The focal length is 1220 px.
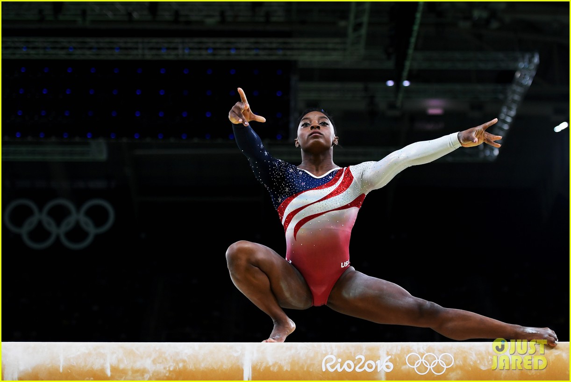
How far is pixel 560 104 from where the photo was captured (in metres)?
21.2

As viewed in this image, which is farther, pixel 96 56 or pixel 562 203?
pixel 562 203

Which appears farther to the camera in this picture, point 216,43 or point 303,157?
point 216,43

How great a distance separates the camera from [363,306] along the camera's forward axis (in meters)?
6.50

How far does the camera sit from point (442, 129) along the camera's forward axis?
2234cm

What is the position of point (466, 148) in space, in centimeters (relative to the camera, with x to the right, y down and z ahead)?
(280, -65, 1902)

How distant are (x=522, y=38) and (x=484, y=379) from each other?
1443 centimetres

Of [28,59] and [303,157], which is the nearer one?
[303,157]

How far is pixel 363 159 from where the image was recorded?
65.1 ft

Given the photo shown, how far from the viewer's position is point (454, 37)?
2083cm

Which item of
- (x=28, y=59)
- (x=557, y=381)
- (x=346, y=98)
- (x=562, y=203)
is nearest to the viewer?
(x=557, y=381)

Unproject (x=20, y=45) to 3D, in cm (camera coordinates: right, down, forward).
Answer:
(-344, -189, 1591)

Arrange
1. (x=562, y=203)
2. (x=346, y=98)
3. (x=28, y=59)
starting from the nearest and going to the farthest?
(x=28, y=59) < (x=346, y=98) < (x=562, y=203)

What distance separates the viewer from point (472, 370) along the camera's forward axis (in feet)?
18.3

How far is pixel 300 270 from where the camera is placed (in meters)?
6.75

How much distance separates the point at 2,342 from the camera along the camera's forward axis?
224 inches

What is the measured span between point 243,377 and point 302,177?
1.86m

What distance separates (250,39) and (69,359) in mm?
10675

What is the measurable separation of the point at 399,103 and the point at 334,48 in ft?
4.54

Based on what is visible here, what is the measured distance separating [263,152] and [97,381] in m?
1.96

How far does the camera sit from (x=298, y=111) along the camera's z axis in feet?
65.9

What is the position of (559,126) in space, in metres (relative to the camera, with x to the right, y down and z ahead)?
(4.11, -0.97, 18.36)

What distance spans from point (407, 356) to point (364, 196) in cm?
174
